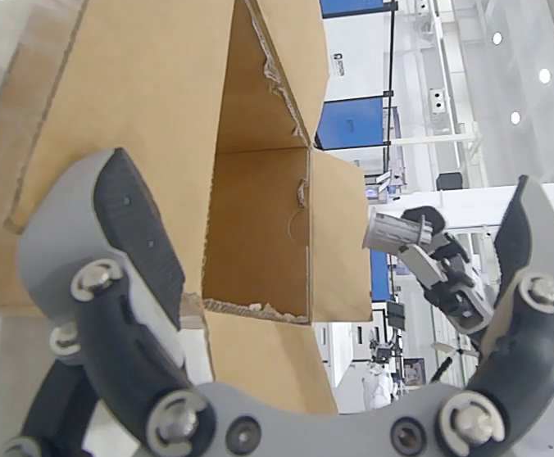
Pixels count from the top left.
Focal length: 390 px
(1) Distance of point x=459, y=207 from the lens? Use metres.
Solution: About 5.75 m.
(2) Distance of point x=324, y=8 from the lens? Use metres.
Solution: About 2.94 m.
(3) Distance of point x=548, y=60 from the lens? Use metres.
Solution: About 5.97 m.
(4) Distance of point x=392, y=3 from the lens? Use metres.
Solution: About 2.82 m.
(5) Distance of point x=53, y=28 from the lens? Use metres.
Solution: About 0.29 m.
